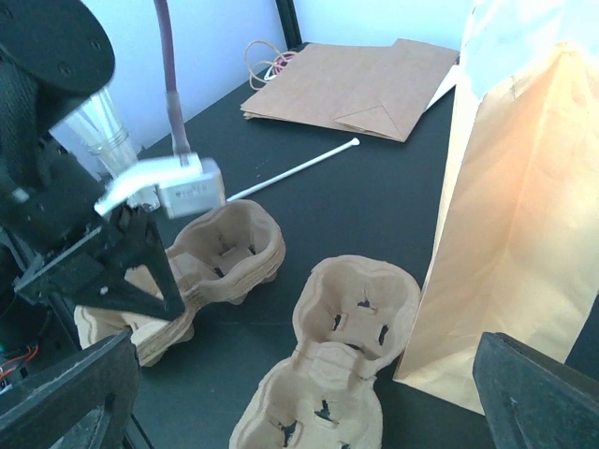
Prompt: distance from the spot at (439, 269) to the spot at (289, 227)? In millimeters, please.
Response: 302 millimeters

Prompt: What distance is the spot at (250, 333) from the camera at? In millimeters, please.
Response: 378 millimeters

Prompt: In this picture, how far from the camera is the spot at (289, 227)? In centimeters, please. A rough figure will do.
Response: 47 centimeters

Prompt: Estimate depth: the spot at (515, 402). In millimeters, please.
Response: 78 millimeters

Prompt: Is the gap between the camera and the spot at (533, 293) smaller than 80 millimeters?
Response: No

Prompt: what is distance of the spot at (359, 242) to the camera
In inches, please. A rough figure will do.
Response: 17 inches

